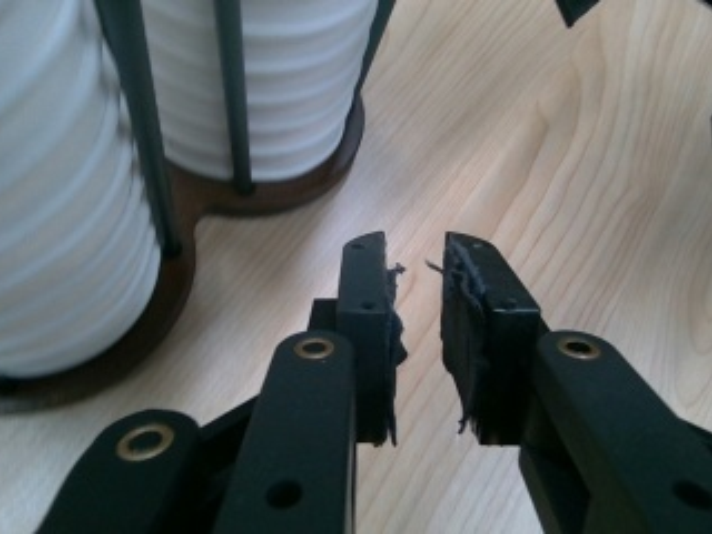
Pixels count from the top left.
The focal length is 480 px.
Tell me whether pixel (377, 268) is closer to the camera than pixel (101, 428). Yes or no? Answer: yes
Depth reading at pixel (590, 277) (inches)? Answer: 8.9 inches
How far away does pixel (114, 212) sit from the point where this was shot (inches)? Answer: 4.8 inches
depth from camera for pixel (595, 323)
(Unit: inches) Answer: 8.5 inches
